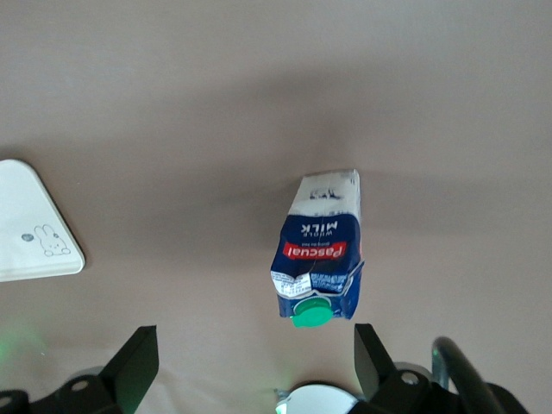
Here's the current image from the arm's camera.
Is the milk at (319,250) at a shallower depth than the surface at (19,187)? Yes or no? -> yes
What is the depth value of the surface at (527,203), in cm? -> About 40.1 cm from the camera.
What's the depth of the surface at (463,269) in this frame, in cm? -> The depth is 46.0 cm.
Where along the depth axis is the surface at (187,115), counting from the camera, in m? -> Close to 0.433 m.
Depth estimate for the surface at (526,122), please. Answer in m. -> Somewhere near 0.361 m.
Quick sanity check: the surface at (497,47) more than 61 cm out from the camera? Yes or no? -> no
